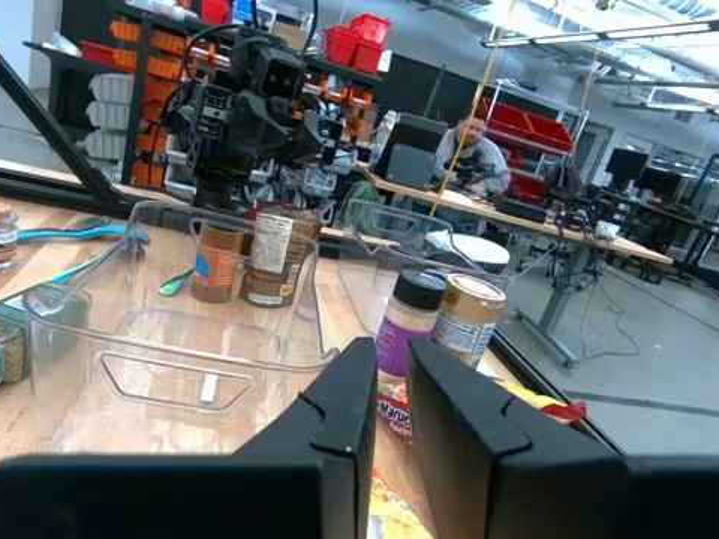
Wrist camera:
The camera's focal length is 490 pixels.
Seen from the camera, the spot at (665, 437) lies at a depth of 7.9 feet.
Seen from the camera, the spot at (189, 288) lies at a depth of 1.7 feet.
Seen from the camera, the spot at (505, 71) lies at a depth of 17.3 feet.
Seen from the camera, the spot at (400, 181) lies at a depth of 7.9 feet.
